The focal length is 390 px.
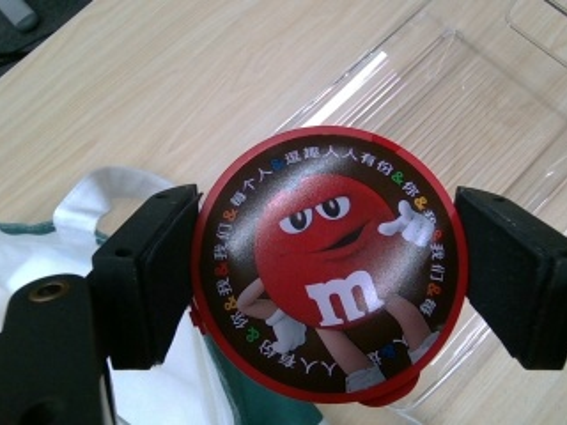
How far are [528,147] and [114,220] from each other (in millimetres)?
331

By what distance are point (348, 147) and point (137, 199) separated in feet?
0.806

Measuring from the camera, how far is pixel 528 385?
250mm

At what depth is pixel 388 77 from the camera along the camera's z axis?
1.046 feet

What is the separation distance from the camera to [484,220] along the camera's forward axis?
80mm

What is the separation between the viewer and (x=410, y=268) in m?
0.079

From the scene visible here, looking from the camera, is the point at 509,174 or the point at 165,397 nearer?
the point at 165,397

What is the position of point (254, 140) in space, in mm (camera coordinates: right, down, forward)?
(-23, -59, 317)

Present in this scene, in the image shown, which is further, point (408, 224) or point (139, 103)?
point (139, 103)

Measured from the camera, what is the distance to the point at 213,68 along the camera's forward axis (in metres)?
0.338

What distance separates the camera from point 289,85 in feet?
1.070

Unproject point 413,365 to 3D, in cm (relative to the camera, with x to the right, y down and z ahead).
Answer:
(2.6, 3.1, 7.5)

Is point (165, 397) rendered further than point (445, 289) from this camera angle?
Yes

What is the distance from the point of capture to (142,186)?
0.289 meters

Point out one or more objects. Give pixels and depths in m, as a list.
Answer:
- round red candy tin (328, 266): 0.080 m

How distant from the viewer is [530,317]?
68 mm

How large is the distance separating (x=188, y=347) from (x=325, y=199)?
0.697 ft

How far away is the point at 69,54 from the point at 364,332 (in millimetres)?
389
